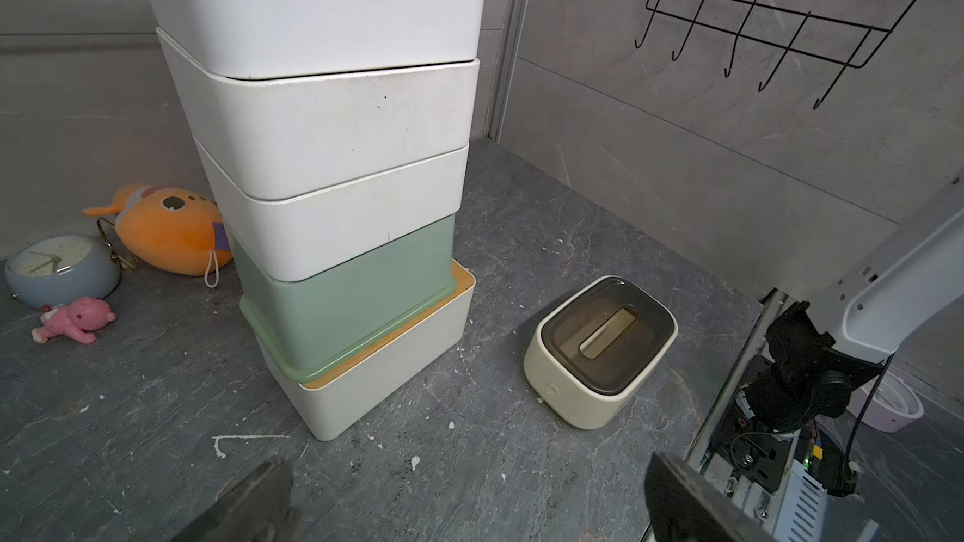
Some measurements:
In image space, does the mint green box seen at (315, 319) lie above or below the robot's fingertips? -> Above.
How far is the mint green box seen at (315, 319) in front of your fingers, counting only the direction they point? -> About 0.174 meters.
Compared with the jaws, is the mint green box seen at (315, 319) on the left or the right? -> Left.
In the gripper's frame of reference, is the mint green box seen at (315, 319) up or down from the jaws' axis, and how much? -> 0.067 meters down.
